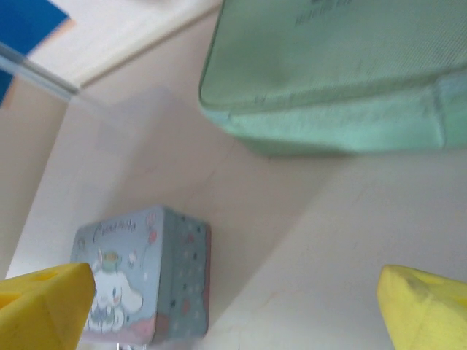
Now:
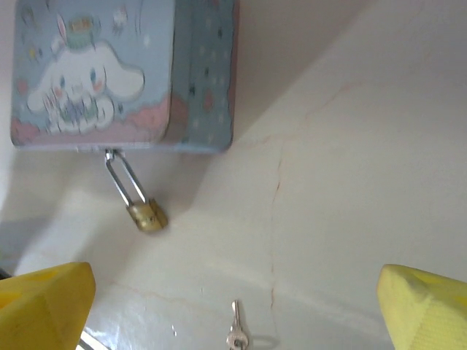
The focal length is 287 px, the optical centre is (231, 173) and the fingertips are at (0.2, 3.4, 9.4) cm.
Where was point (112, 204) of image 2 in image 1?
out of view
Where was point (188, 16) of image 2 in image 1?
[170, 258]
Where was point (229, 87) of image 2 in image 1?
[204, 289]
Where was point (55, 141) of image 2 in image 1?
[85, 335]
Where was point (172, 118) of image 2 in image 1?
[157, 330]
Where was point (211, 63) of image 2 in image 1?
[188, 278]
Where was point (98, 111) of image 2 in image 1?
[115, 317]
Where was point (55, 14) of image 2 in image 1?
[97, 245]
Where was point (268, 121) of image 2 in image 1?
[230, 314]
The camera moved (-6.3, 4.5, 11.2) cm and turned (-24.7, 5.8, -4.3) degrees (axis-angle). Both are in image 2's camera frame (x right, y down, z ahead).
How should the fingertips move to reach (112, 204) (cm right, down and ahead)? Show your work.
In image 1: out of view, so can't triangulate
Estimated depth: about 28.0 cm
Right of the camera = (x - centre x) * depth / focal length = (112 - 231) * 28.0 / 287 = -11.6 cm
Down from the camera = (y - centre y) * depth / focal length = (204 - 173) * 28.0 / 287 = 3.0 cm
From the fingertips = (right, down, depth) - fingertips = (-11.6, 3.0, 28.0) - (0.2, 3.4, 9.4) = (-11.8, -0.4, 18.6) cm
Would closing now pinch that exact spot? no
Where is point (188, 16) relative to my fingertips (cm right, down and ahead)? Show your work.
In image 1: (170, 258)
Lens distortion: small
With the camera's turn undone = (170, 258) rotated by (24.7, -5.8, 4.3) degrees = (139, 126)
Shift in y = 126 - 16 = 110 px
Pixels from centre = 126 - 173 = -47 px
Depth = (focal length * move down - pixels from centre * move ahead) / shift = (287 * 4.5 - (-47) * 11.2) / 110 = (1291.5 - (-526.4)) / 110 = 1817.9 / 110 = 16.5 cm
Right of the camera: about -2.5 cm
Down from the camera: about -9.2 cm
From the fingertips = (right, down, depth) - fingertips = (-2.5, -9.2, 16.5) - (0.2, 3.4, 9.4) = (-2.7, -12.6, 7.1) cm
Would closing now pinch that exact spot? no
